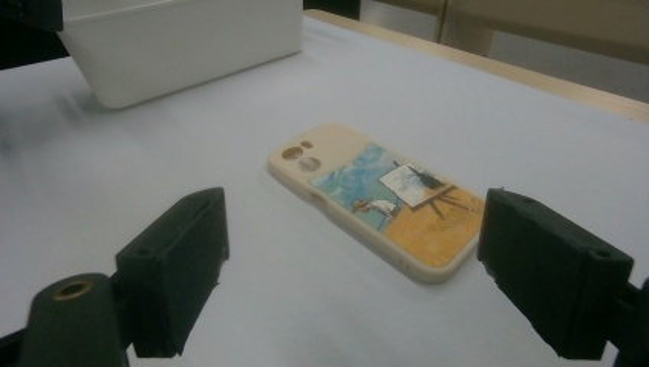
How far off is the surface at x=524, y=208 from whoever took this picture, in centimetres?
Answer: The depth is 8.2 centimetres.
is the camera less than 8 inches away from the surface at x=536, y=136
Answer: Nope.
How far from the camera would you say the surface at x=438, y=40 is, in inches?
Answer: About 67.7 inches.
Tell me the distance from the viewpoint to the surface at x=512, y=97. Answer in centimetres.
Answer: It's 35.9 centimetres away.
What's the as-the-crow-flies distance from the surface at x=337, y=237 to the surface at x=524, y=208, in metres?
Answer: Just about 0.150 metres.
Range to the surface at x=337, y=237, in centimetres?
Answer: About 22.3 centimetres from the camera.
